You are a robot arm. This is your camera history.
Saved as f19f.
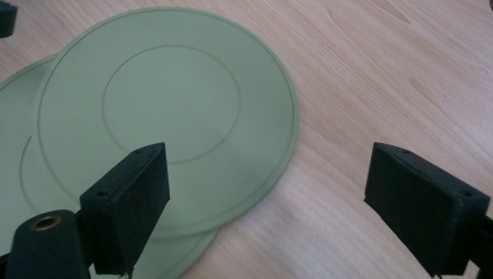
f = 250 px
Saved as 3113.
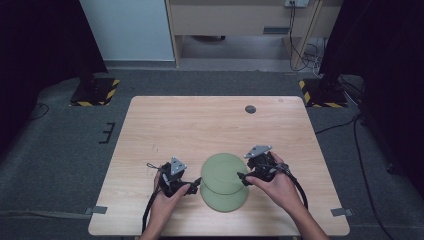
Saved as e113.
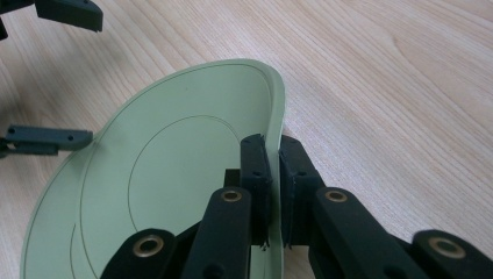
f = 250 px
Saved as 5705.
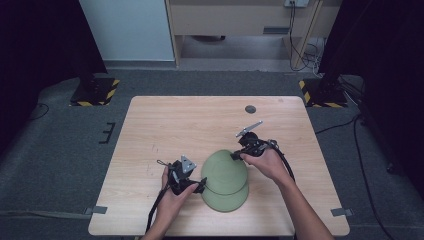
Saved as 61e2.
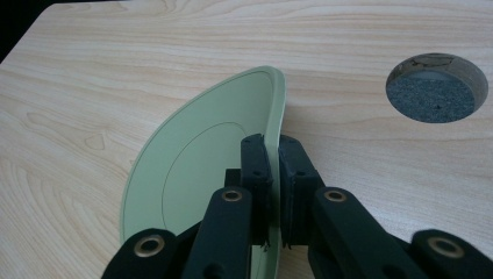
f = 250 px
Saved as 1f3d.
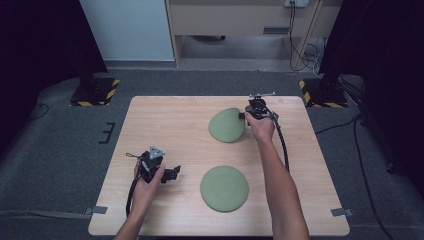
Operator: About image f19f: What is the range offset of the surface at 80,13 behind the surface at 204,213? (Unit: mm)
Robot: 51 millimetres
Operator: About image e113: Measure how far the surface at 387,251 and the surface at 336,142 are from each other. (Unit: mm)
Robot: 109 millimetres
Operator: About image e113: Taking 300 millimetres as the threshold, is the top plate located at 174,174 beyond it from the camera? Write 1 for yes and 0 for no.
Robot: 0
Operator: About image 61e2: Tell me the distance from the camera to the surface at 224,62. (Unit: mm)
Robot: 220 millimetres
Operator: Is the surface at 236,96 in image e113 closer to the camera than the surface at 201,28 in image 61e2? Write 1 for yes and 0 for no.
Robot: 1
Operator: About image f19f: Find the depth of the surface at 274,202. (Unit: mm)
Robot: 158 millimetres
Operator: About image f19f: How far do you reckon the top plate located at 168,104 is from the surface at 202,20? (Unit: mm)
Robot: 75 millimetres
